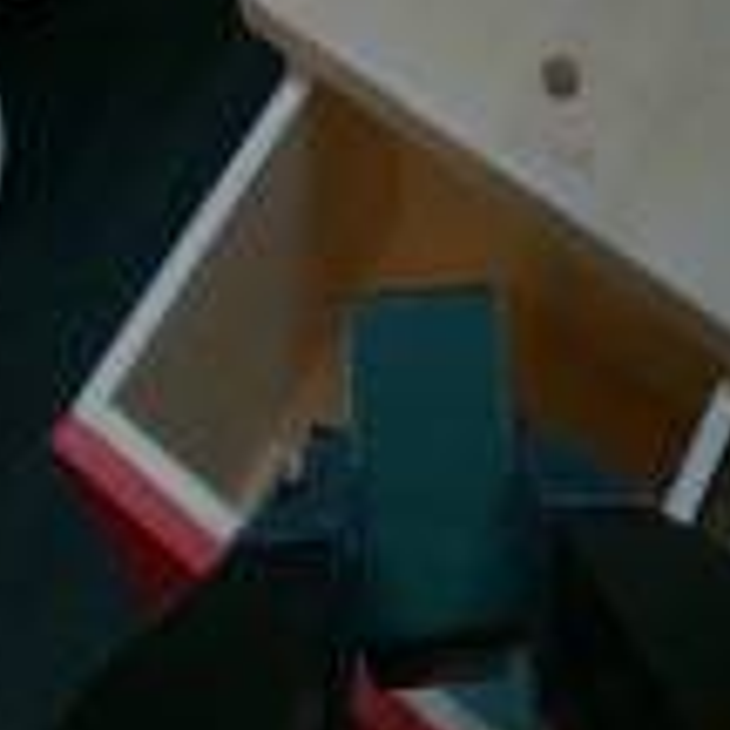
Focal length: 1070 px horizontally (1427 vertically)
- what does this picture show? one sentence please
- a gripper is holding a teal block above an open wooden drawer.
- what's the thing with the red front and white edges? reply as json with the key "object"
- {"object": "drawer"}
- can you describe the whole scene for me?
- a dark gripper is holding a teal rectangular block over an open drawer with a red front and white edges. above the drawer is a pale wooden top with a round hole in it, and the floor off to the left is dark. the lighting is dim and the image is a bit blurry.
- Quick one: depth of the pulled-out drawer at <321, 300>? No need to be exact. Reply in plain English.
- The photo places the pulled-out drawer at <321, 300> at a depth of 0.31 meters.
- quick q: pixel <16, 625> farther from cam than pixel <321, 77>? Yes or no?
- Yes.
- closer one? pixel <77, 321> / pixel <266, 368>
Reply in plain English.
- Comparing pixel <77, 321> with pixel <266, 368>, the nearer to the camera is pixel <266, 368>.
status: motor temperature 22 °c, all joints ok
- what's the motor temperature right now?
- 22 °c
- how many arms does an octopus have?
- eight arms
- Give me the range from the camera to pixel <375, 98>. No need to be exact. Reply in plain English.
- Seen from the camera, pixel <375, 98> lies at a depth of 0.24 meters.
